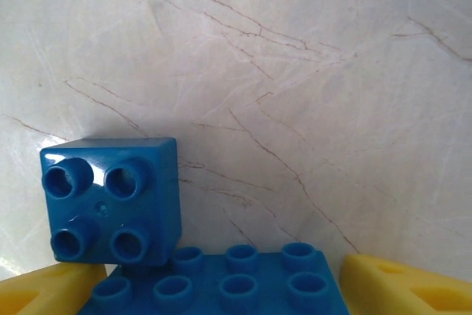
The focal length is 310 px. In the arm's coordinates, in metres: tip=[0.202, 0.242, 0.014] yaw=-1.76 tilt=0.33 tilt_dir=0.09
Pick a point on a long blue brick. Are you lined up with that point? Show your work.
Long blue brick: pixel (221, 296)
Spot straight below the gripper: (222, 271)
Gap right in the picture ~ 0.002 m
Gap up in the picture ~ 0.006 m, after correcting for the viewing angle (in raw pixels, the point is below the landing spot)
Picture right, in the arm's axes = (cos(yaw), sin(yaw)) = (cos(-1.76), sin(-1.76)) = (-0.188, -0.982)
Picture up, in the arm's axes = (-sin(yaw), cos(yaw)) = (0.982, -0.188)
Move = gap right * picture right + gap up * picture up = 0.002 * (-0.188, -0.982) + 0.006 * (0.982, -0.188) = (0.006, -0.003) m
New position = tip + move = (0.202, 0.242) + (0.006, -0.003) = (0.208, 0.239) m
Length of the move = sqrt(0.006**2 + (-0.003)**2) = 0.007 m
Lined up (within 0.02 m)? 0.007 < 0.02, so yes
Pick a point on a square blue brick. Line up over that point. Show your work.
Square blue brick: pixel (112, 200)
Spot straight below the gripper: (222, 271)
Gap right in the picture ~ -0.026 m
Gap up in the picture ~ 0.026 m
Picture right, in the arm's axes = (cos(yaw), sin(yaw)) = (cos(-1.76), sin(-1.76)) = (-0.188, -0.982)
Picture up, in the arm's axes = (-sin(yaw), cos(yaw)) = (0.982, -0.188)
Move = gap right * picture right + gap up * picture up = -0.026 * (-0.188, -0.982) + 0.026 * (0.982, -0.188) = (0.030, 0.021) m
New position = tip + move = (0.202, 0.242) + (0.030, 0.021) = (0.232, 0.263) m
Length of the move = sqrt(0.030**2 + 0.021**2) = 0.037 m
Already lined up (within 0.02 m)? 0.037 >= 0.02, so no
